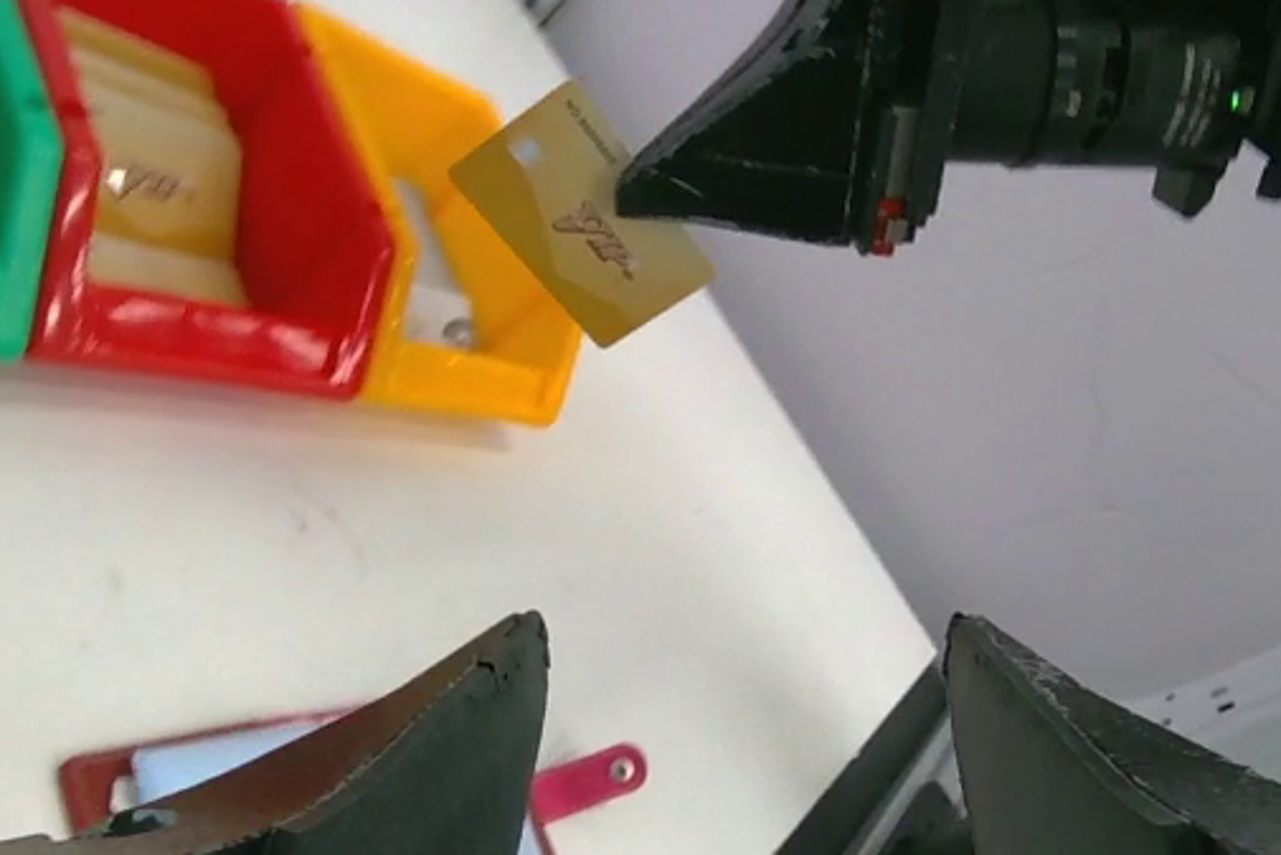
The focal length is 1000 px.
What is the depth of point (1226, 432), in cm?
75.4
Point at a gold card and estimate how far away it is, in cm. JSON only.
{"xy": [541, 176], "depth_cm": 32.4}
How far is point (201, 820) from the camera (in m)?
0.073
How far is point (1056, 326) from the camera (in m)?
0.789
